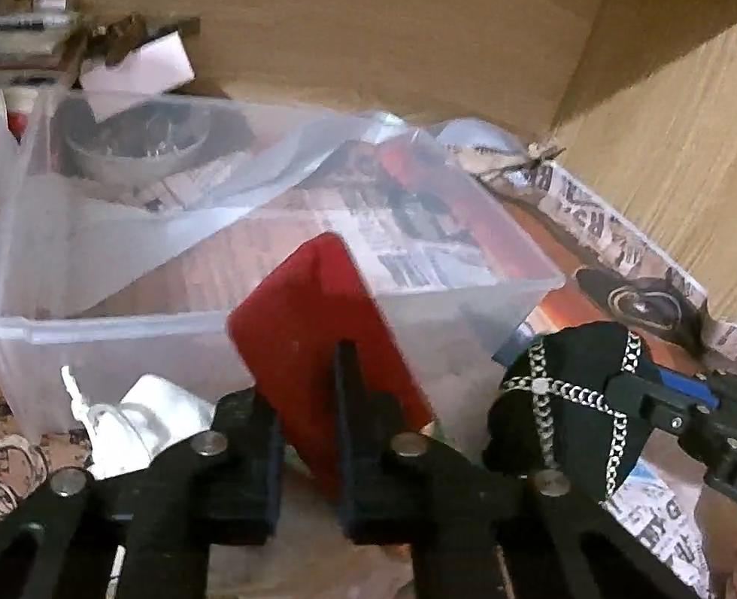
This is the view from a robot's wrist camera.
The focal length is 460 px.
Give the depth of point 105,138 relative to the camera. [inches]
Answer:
Around 9.1 in
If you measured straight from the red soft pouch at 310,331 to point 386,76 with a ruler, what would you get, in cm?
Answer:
Around 34.6 cm
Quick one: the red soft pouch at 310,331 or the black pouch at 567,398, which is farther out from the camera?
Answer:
The black pouch
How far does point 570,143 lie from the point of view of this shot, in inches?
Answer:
Around 19.4 in
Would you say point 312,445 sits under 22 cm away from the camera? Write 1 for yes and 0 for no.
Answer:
1
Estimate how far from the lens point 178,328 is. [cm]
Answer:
Around 12.8 cm
